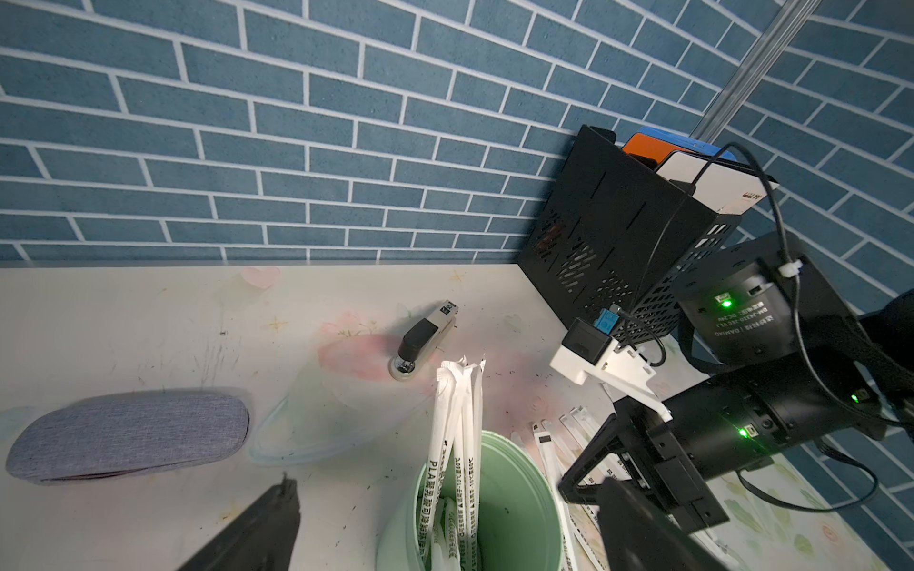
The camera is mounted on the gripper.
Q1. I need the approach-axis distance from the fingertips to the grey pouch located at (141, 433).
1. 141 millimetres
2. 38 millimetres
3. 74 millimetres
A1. 1

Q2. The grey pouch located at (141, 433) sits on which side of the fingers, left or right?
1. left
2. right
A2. 1

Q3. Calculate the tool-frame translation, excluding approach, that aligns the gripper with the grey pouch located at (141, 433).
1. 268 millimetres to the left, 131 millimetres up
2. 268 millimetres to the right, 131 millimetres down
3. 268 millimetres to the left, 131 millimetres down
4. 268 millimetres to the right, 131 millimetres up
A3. 3

